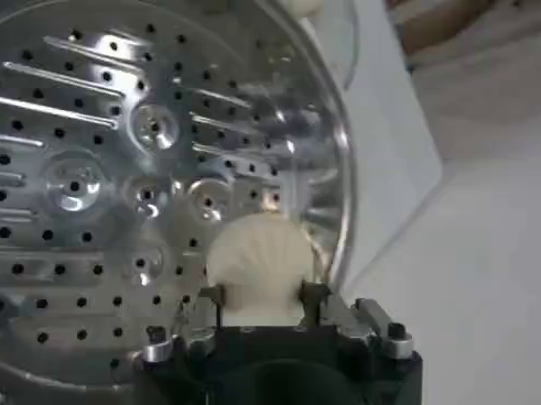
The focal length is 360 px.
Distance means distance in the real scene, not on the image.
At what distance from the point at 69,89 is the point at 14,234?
0.338 feet

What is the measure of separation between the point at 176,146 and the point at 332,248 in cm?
14.7

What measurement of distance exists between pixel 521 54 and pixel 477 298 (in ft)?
3.468

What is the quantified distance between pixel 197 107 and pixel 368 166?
39.4cm

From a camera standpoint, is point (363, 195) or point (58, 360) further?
point (363, 195)

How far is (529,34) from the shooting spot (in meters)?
1.310

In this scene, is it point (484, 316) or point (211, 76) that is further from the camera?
point (484, 316)

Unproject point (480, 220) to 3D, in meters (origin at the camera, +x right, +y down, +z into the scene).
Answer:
(0.337, 0.029, 0.595)

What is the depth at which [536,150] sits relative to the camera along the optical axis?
69.6 cm

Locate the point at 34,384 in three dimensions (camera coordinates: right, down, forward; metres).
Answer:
(-0.155, 0.120, 0.222)

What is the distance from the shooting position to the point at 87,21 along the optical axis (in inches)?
9.46

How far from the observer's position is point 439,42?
174.5 cm

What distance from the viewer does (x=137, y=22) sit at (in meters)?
0.260

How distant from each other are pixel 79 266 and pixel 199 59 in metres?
0.184

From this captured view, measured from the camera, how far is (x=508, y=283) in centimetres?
46.6

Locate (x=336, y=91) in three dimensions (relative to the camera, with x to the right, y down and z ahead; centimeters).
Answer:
(4.9, -8.3, 27.5)

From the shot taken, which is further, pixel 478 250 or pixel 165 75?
pixel 478 250

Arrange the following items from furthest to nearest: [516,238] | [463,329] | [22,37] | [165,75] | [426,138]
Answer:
[426,138] → [516,238] → [463,329] → [165,75] → [22,37]

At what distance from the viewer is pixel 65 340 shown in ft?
0.774

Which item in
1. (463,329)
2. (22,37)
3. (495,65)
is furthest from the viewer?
(495,65)

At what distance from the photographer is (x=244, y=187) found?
31.2cm

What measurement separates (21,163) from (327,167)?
0.222m

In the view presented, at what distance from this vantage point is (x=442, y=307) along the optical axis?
18.93 inches
